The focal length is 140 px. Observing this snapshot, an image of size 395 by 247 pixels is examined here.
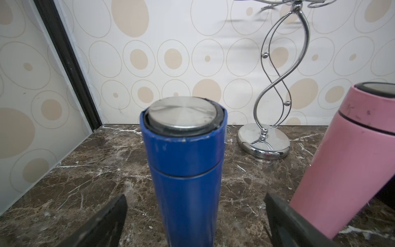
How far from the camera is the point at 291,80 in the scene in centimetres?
46.5

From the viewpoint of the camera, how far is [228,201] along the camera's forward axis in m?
0.272

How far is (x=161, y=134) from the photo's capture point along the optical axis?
0.078 metres

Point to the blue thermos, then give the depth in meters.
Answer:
(185, 171), 0.083 meters

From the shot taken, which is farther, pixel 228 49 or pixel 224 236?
pixel 228 49

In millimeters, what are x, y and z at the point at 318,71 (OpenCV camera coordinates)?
(400, -159, 447)

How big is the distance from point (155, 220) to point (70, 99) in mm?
470

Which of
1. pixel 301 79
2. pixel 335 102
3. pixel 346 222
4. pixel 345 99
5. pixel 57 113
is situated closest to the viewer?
pixel 345 99

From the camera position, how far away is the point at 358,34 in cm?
39.3

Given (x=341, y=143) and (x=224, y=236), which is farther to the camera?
(x=224, y=236)

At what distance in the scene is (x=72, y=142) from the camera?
0.463 meters

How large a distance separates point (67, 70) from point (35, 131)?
0.623 feet

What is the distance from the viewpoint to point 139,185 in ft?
0.997

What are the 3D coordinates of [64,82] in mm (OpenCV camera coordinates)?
(-419, -124, 440)

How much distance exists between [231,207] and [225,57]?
1.277ft

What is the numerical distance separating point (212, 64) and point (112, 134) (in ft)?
1.309

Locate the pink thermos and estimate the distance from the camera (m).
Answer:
(346, 162), 0.152 m

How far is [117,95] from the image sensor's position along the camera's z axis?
1.662 feet

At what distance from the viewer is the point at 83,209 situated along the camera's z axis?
0.263 meters
